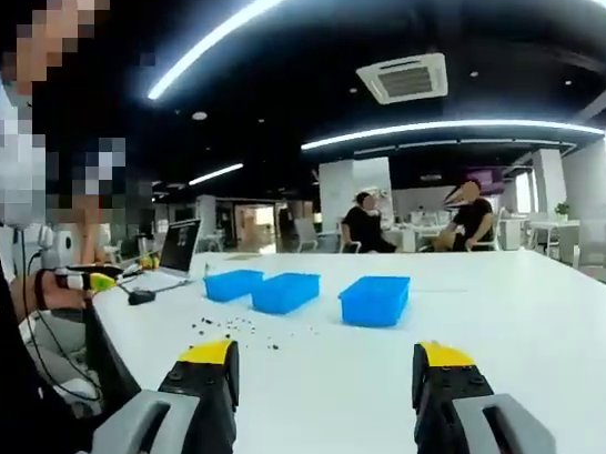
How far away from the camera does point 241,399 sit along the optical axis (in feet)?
0.701

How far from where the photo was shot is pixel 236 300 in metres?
0.602

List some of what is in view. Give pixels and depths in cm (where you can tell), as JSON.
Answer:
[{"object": "resistors", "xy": [229, 328], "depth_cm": 42.3}, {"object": "table", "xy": [541, 333]}]

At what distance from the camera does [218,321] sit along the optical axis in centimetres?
45.9

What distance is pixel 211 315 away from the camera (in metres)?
0.491

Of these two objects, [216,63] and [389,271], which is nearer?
[389,271]

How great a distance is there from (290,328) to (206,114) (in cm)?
343.9

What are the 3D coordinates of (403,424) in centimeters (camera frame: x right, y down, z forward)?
(9.1, 19.0, 14.9)

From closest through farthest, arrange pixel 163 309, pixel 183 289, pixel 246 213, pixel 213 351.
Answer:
pixel 213 351 < pixel 163 309 < pixel 183 289 < pixel 246 213

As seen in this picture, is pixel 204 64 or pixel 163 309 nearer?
pixel 163 309

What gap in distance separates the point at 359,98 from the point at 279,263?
2605 millimetres

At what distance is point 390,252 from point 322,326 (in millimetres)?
2599

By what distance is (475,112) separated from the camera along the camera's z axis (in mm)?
2537

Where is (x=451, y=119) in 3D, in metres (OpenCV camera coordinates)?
(2.316, -1.765, 2.913)

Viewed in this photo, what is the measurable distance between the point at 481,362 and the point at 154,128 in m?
4.208

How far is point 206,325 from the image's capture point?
43.2cm

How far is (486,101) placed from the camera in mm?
2149

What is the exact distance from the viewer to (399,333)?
344mm
